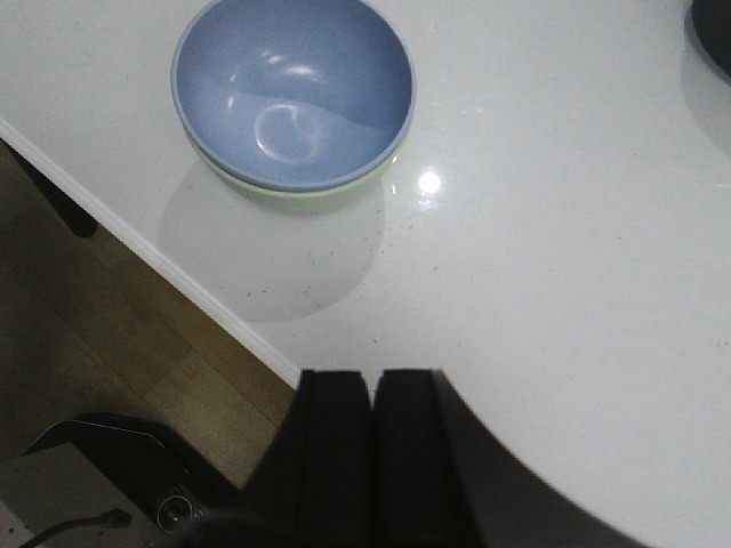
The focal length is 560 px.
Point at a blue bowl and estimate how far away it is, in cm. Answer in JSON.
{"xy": [292, 90], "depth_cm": 37.2}
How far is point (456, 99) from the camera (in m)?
0.409
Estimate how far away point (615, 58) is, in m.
0.435
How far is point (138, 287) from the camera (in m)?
1.108
